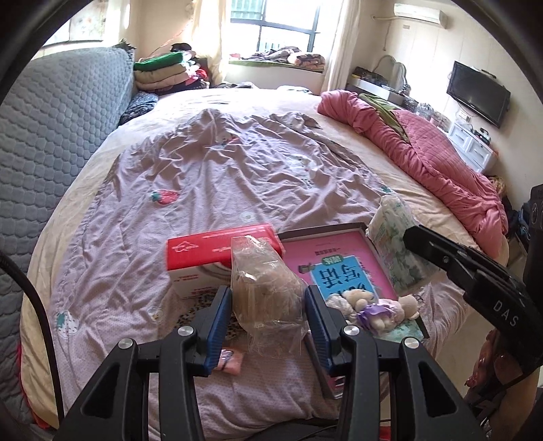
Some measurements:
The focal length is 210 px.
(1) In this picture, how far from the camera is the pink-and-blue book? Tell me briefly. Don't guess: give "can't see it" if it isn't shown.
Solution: It's 15.4 inches away.
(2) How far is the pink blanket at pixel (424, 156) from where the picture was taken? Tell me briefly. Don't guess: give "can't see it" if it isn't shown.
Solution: That's 27.4 inches.
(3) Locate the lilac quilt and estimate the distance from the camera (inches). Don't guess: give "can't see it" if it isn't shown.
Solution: (217, 170), 21.4 inches
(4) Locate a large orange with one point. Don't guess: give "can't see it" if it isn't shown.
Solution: can't see it
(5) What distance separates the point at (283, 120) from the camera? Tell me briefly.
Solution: Looks like 31.3 inches.
